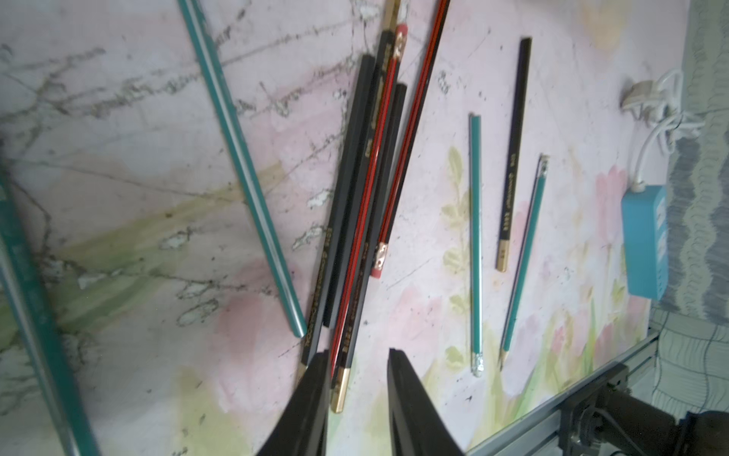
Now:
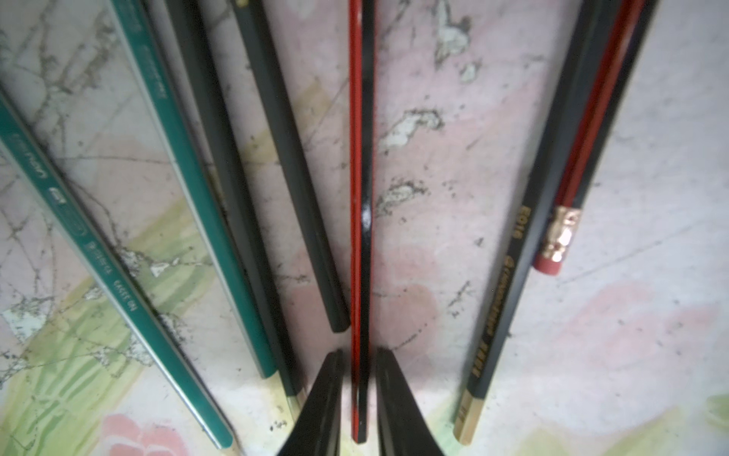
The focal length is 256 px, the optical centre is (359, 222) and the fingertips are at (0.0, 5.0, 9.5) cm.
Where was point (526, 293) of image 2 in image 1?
[370, 292]
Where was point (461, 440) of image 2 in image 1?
[337, 409]
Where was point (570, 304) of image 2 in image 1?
[392, 300]
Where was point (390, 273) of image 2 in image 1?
[304, 283]
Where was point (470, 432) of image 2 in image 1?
[342, 401]
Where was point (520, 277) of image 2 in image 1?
[365, 281]
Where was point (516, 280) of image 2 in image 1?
[364, 283]
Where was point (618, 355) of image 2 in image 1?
[412, 330]
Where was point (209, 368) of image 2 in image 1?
[107, 398]
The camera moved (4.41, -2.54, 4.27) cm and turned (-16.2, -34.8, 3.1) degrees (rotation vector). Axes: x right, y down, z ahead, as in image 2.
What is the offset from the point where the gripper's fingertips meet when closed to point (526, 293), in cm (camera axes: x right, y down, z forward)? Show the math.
Match in image 1: (370, 292)
Lens distortion: small
Without the rotation = (370, 292) rotated by (16.2, 34.8, -3.1) degrees = (553, 218)
Parallax in y = 218 - 293 = -75 px
Pixels from centre = 218 - 222 = -4 px
Depth = (focal length * move down - pixels from centre * move ahead) / parallax = (256 * (-2.54) - (-4) * 4.27) / (-75) = (-650.24 - (-17.08)) / (-75) = -633.16 / (-75) = 8.4 cm
Right of the camera = (x - centre x) * depth / focal length = (526 - 359) * 8.4 / 256 = 5.5 cm
Down from the camera = (y - centre y) * depth / focal length = (293 - 222) * 8.4 / 256 = 2.3 cm
From the fingertips = (right, down, depth) - fingertips = (5.5, 2.3, 8.4) - (0.0, 5.0, 9.5) = (5.5, -2.7, -1.1) cm
Between the fingers? no
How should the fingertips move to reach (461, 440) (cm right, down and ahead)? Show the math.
Match in image 1: (337, 409)
Lens distortion: small
Without the rotation = (337, 409) rotated by (16.2, 34.8, -3.1) degrees = (506, 328)
Parallax in y = 328 - 440 = -112 px
Pixels from centre = 328 - 222 = 106 px
Depth = (focal length * move down - pixels from centre * move ahead) / parallax = (256 * (-2.54) - 106 * 4.27) / (-112) = (-650.24 - 452.62) / (-112) = -1102.86 / (-112) = 9.8 cm
Right of the camera ~ 3.9 cm
Down from the camera ~ 7.8 cm
From the fingertips = (right, down, depth) - fingertips = (3.9, 7.8, 9.8) - (0.0, 5.0, 9.5) = (3.9, 2.8, 0.3) cm
Between the fingers? no
